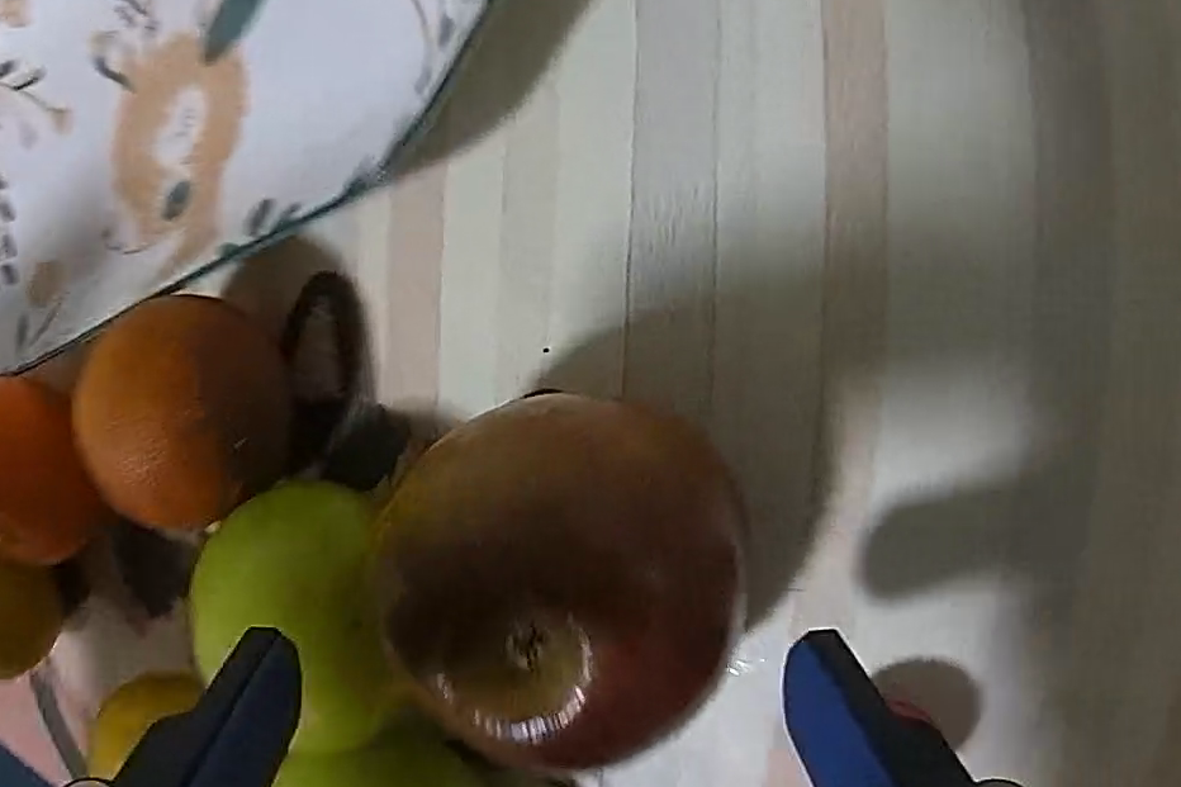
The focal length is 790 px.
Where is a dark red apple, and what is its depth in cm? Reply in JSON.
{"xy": [561, 548], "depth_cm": 10.5}
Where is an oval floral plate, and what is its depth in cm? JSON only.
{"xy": [224, 38], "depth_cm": 18.4}
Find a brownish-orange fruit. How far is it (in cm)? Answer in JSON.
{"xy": [181, 399], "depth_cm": 15.2}
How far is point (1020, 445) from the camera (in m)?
0.123
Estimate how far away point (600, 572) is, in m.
0.104
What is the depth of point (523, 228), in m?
0.161
